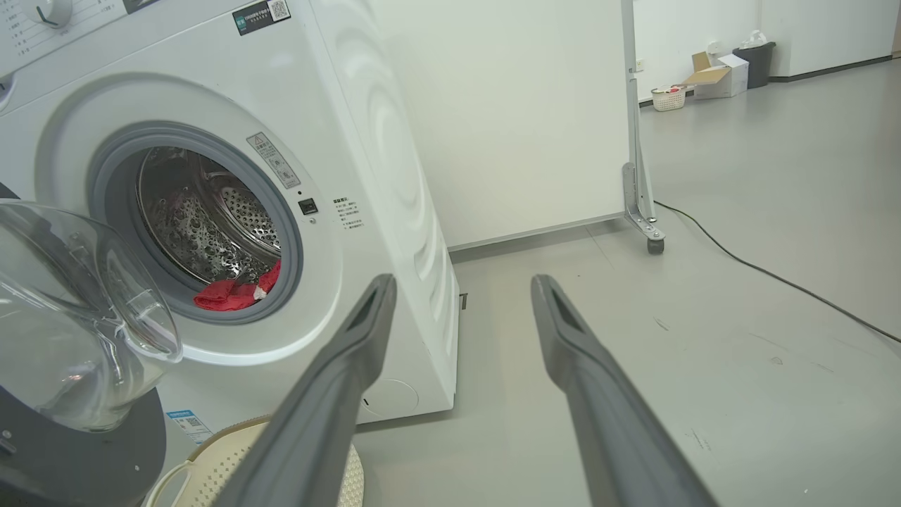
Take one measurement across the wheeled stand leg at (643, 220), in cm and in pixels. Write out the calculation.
True size ≈ 24.4 cm
Edge pixels: (623, 174), (657, 253)
Size in pixels = √((657 - 623)² + (253 - 174)²) = 86 px
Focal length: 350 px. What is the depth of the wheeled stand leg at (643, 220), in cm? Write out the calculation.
Depth = focal length × true size / size in pixels = 350 × 24.4 / 86 = 99.3 cm
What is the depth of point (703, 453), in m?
0.472
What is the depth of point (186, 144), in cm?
44.1
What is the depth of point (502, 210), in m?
1.039
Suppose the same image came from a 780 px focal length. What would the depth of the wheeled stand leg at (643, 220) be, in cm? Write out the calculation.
Depth = focal length × true size / size in pixels = 780 × 24.4 / 86 = 221.3 cm
